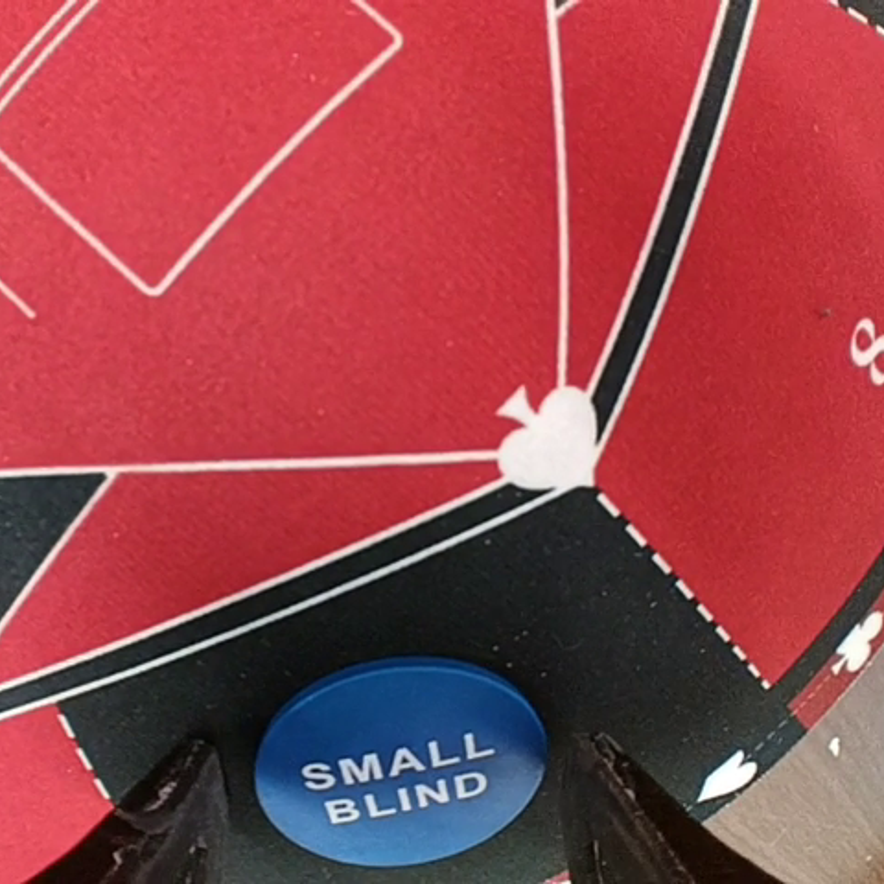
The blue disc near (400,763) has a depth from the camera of 89 millimeters.
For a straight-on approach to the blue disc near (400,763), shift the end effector 1 millimeter to the right and 5 millimeters up.
